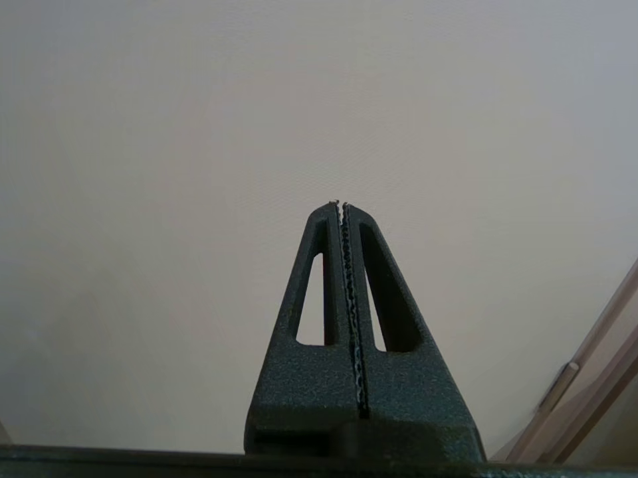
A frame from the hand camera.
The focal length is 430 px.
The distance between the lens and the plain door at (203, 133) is 17.5 inches.
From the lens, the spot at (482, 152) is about 17.9 inches away.
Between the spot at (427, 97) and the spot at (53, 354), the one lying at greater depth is the spot at (53, 354).
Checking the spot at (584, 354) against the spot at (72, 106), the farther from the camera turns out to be the spot at (584, 354).
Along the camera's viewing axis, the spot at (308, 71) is 16.0 inches out.
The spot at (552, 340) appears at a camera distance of 24.1 inches.
